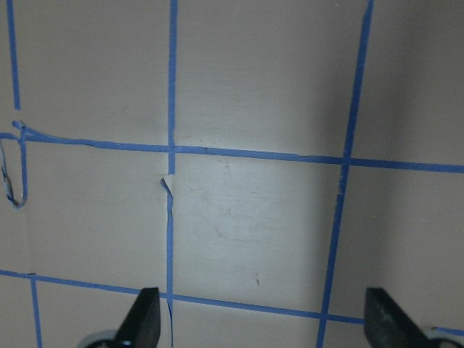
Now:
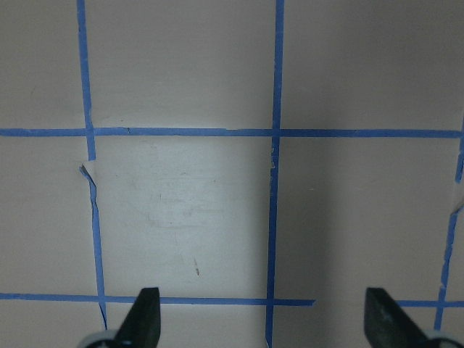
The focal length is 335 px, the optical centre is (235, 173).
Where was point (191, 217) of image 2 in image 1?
[257, 232]
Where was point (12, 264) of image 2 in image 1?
[95, 258]
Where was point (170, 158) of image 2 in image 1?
[241, 177]
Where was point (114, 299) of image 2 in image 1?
[180, 298]
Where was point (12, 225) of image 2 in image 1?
[98, 225]
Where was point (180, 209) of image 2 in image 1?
[247, 225]
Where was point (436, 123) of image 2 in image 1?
out of view
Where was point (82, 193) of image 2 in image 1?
[160, 202]
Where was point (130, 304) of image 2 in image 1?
[194, 303]
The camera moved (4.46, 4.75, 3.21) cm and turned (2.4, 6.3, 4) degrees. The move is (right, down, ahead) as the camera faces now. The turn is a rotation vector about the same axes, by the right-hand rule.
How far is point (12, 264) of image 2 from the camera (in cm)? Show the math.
In image 1: (95, 258)
Lens distortion: small
Corrected for the turn = (95, 258) rotated by (-2.4, -6.3, -4) degrees = (55, 290)
Disparity in x = 55 - 12 = 43 px
Pixels from centre = 55 - 235 = -180 px
Depth = (focal length × move right - pixels from centre × move ahead) / disparity = (335 × 4.46 - (-180) × 3.21) / 43 = (1494.1 - (-577.8)) / 43 = 2071.9 / 43 = 48.2 cm
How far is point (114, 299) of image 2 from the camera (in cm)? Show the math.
In image 1: (180, 298)
Lens distortion: small
Corrected for the turn = (180, 298) rotated by (-2.4, -6.3, -4) degrees = (150, 322)
Disparity in x = 150 - 114 = 36 px
Pixels from centre = 150 - 235 = -85 px
Depth = (focal length × move right - pixels from centre × move ahead) / disparity = (335 × 4.46 - (-85) × 3.21) / 36 = (1494.1 - (-272.85)) / 36 = 1766.95 / 36 = 49.1 cm
